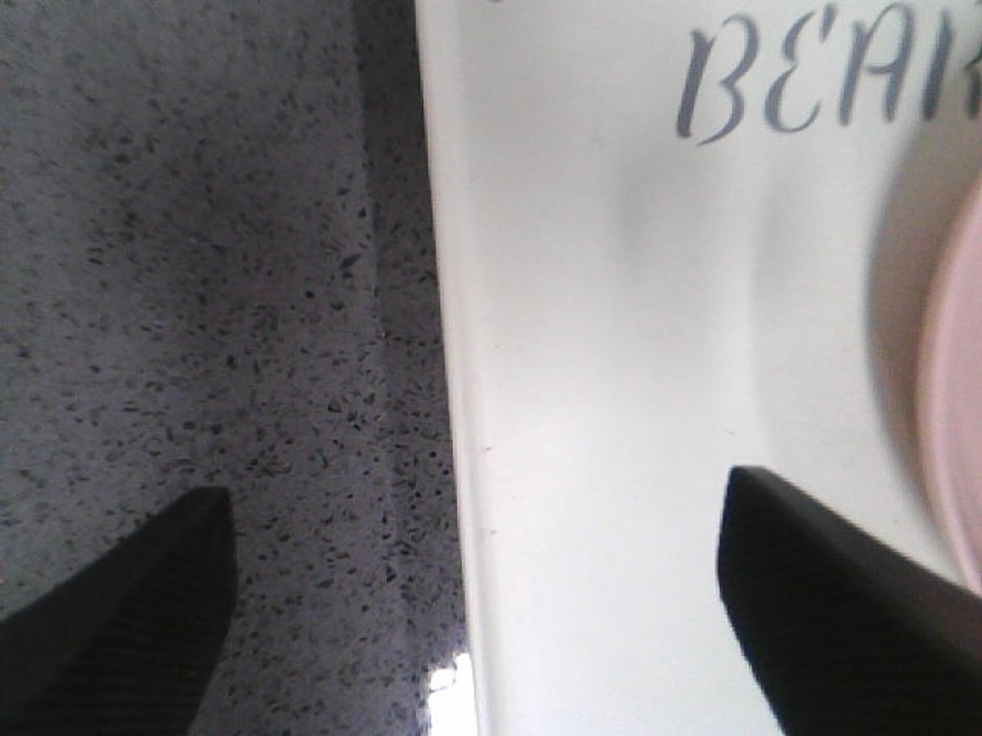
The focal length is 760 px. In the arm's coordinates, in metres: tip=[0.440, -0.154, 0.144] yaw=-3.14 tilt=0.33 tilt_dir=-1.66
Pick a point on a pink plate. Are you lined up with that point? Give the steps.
Pink plate: pixel (949, 376)
Spot straight below the gripper: (461, 441)
Offset right in the picture ≈ 0.109 m
Offset up in the picture ≈ 0.019 m
Picture right, in the arm's axes = (cos(yaw), sin(yaw)) = (cos(-3.14), sin(-3.14)) = (-1.000, -0.002)
Picture up, in the arm's axes = (-sin(yaw), cos(yaw)) = (0.002, -1.000)
Move = offset right × picture right + offset up × picture up = 0.109 × (-1.000, -0.002) + 0.019 × (0.002, -1.000) = (-0.109, -0.019) m
Target = tip + move = (0.440, -0.154) + (-0.109, -0.019) = (0.331, -0.173) m
Distance to move = √((-0.109)² + (-0.019)²) = 0.111 m
Lined up (within 0.02 m)? 0.111 ≥ 0.02, so no
